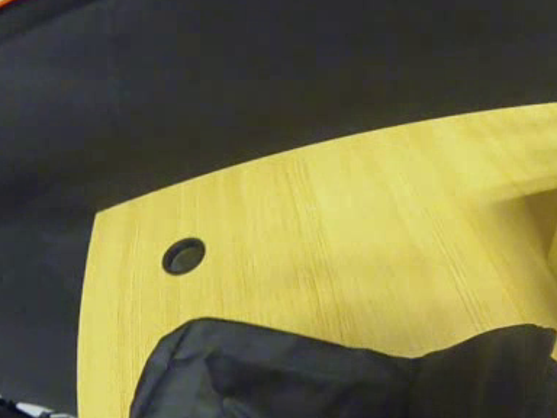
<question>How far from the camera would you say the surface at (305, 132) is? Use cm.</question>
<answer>Its depth is about 64 cm.</answer>
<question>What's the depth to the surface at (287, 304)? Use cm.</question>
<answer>That's 49 cm.</answer>
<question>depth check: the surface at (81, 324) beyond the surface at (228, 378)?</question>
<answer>Yes</answer>
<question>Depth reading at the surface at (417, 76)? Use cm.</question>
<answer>Close to 57 cm.</answer>
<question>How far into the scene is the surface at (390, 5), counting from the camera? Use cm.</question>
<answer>Its depth is about 47 cm.</answer>
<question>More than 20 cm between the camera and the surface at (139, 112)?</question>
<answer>Yes</answer>
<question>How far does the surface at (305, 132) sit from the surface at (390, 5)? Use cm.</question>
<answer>It comes to 23 cm.</answer>
